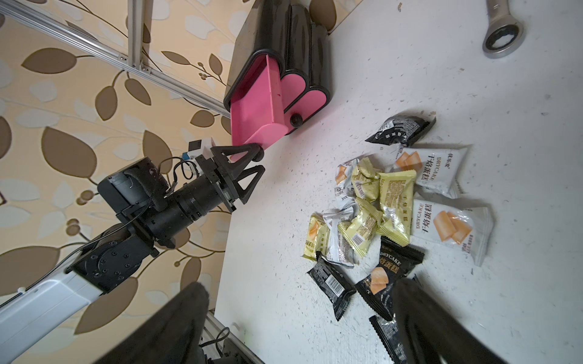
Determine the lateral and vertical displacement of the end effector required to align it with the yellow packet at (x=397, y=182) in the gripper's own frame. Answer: Shift 12.8 cm to the right and 3.3 cm down.
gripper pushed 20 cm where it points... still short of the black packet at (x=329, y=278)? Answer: No.
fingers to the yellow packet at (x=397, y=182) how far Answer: Distance is 21.5 cm.
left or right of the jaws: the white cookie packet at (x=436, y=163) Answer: It's right for the white cookie packet at (x=436, y=163).
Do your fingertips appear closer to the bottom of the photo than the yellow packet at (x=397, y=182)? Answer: Yes.
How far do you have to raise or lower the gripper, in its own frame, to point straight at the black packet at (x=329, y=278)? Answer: The TCP, moving up or down in the gripper's own frame to center on the black packet at (x=329, y=278), needs to go 18.0 cm down.
